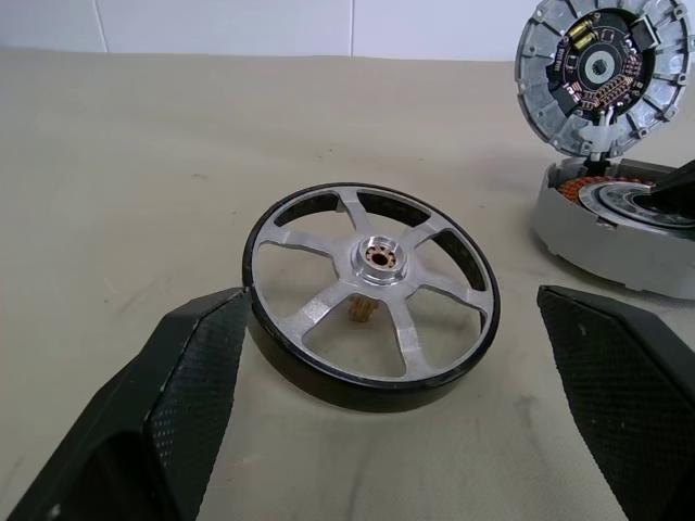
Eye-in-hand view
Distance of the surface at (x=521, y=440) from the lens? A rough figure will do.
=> 5 in
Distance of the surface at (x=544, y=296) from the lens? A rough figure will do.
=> 4 in
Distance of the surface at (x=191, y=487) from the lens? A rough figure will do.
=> 3 in
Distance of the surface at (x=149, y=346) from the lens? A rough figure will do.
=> 3 in
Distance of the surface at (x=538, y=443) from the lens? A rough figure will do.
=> 5 in
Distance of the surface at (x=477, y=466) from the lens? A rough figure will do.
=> 4 in
